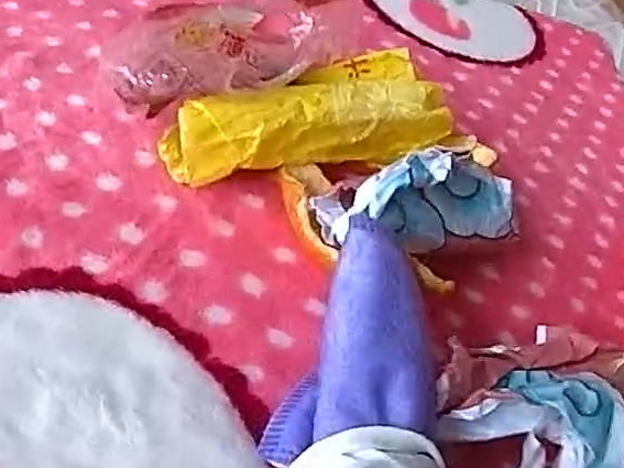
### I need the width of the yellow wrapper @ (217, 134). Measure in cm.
It measures about 2.4 cm.

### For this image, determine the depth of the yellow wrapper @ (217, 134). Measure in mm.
Approximately 183 mm.

